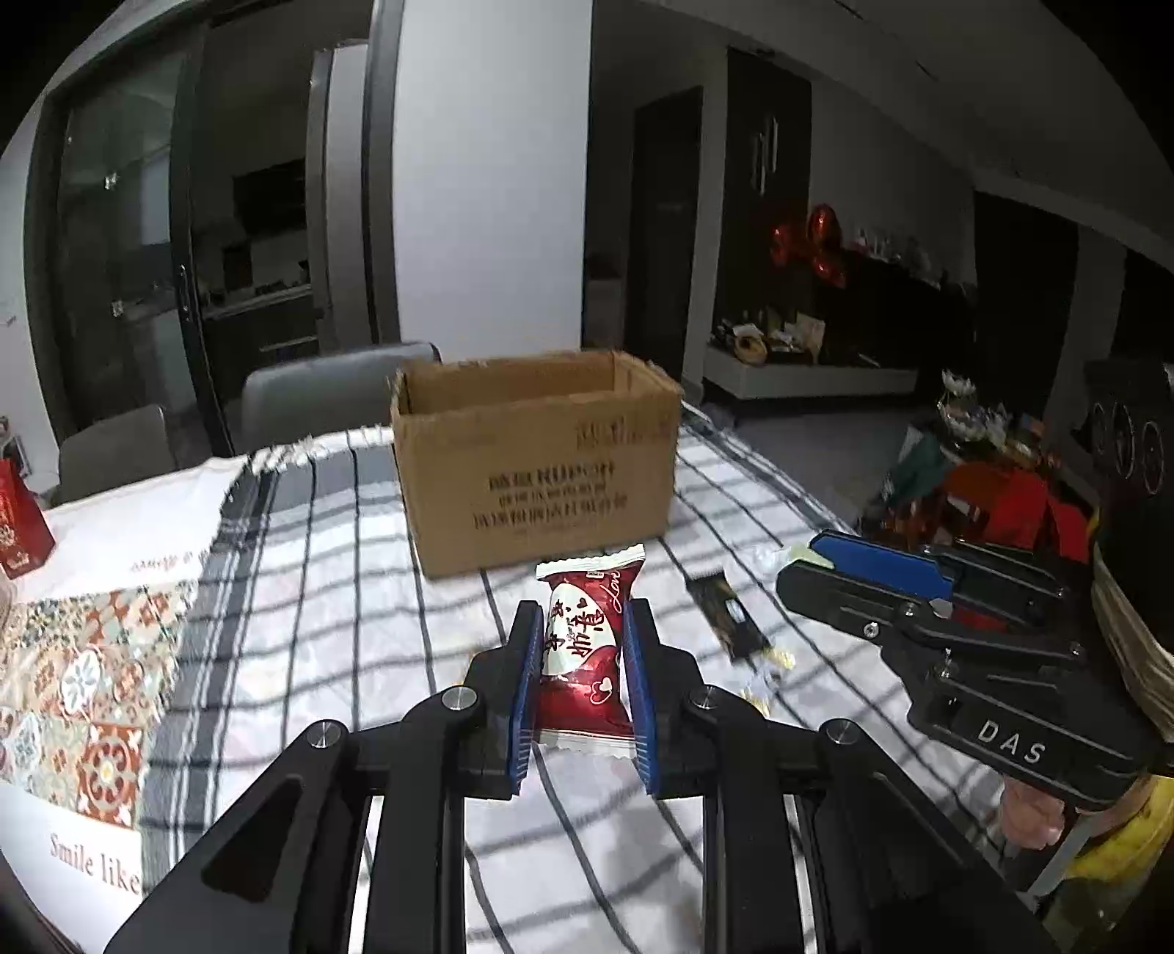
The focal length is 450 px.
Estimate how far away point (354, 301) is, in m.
1.244
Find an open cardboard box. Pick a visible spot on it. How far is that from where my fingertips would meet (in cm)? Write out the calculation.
Where the fingertips would meet: at (580, 616), depth ≈ 13.1 cm
Open cardboard box: at (540, 478), depth ≈ 35.5 cm
Ahead = object depth − fingertip depth = 35.5 − 13.1 = 22.4 cm
Right of the fingertips ≈ -3.2 cm
Down from the fingertips ≈ -5.1 cm
Straight-line distance = √(ahead² + right² + down²) = √(22.4² + (-3.2)² + (-5.1)²) = 23.2 cm
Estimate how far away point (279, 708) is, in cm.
25.3
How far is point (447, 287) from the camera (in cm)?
122.3
